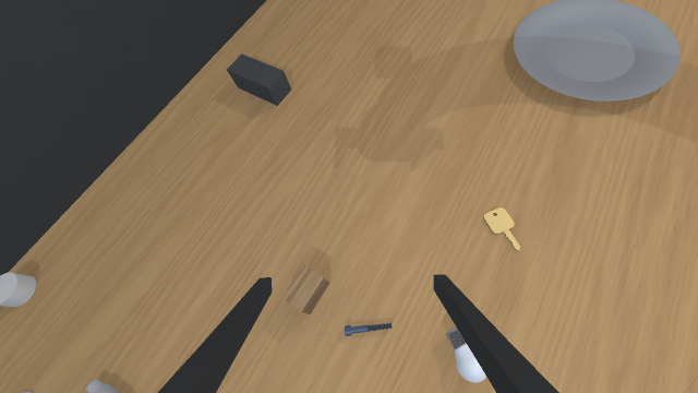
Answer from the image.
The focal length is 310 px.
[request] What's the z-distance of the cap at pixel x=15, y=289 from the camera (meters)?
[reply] 0.349 meters.
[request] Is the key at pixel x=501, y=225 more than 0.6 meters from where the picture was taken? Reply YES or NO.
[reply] NO.
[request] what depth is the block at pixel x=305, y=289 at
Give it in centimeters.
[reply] 29.0 centimeters.
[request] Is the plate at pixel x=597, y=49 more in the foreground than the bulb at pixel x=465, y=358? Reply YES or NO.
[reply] NO.
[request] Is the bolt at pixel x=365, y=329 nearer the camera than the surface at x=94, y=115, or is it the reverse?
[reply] The bolt at pixel x=365, y=329.
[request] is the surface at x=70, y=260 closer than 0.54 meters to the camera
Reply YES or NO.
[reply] YES.
